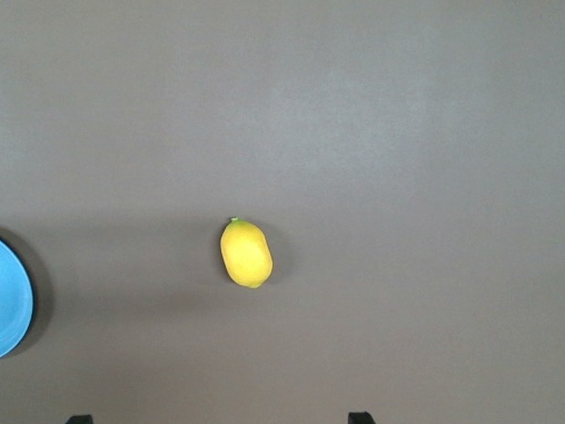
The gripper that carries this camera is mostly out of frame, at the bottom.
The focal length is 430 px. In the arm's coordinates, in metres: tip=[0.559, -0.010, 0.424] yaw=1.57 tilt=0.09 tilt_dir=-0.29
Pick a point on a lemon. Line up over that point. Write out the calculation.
Lemon: at (244, 244)
Going straight down, the gripper lands at: (245, 251)
Gap right in the image ≈ -0.002 m
Gap up in the image ≈ 0.008 m
Image right, in the arm's axes = (cos(yaw), sin(yaw)) = (cos(1.57), sin(1.57)) = (0.001, 1.000)
Image up, in the arm's axes = (-sin(yaw), cos(yaw)) = (-1.000, 0.001)
Move = gap right * image right + gap up * image up = -0.002 * (0.001, 1.000) + 0.008 * (-1.000, 0.001) = (-0.008, -0.002) m
New position = tip + move = (0.559, -0.010) + (-0.008, -0.002) = (0.551, -0.012) m
Length of the move = sqrt((-0.008)^2 + (-0.002)^2) = 0.008 m
Lined up before moving (within 0.02 m)? 0.008 < 0.02, so yes
